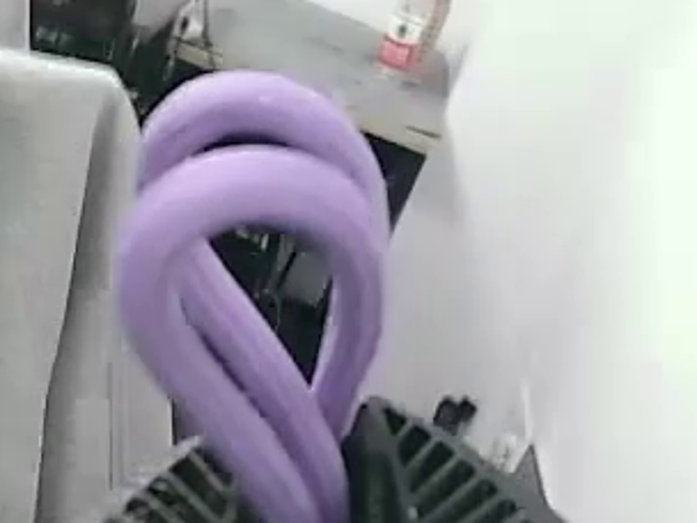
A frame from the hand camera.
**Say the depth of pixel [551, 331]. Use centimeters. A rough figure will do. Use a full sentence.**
Relative to the camera, pixel [551, 331] sits at a depth of 163 centimeters.

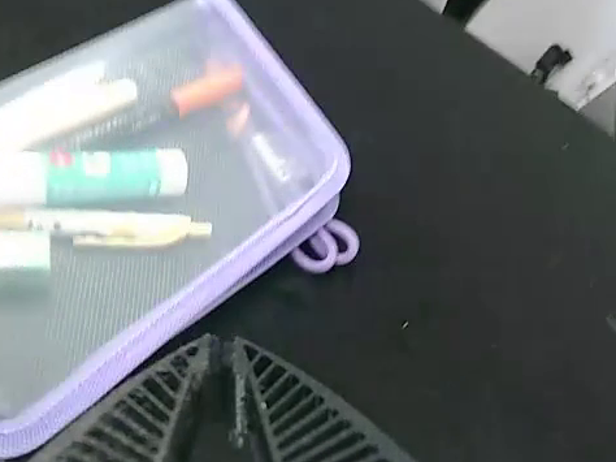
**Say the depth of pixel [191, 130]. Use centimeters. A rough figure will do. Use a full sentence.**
Relative to the camera, pixel [191, 130] sits at a depth of 30 centimeters.

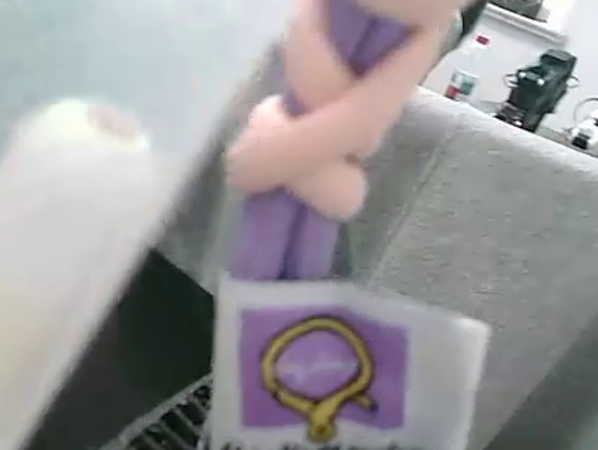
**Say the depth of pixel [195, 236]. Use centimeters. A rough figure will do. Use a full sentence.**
Relative to the camera, pixel [195, 236] sits at a depth of 65 centimeters.

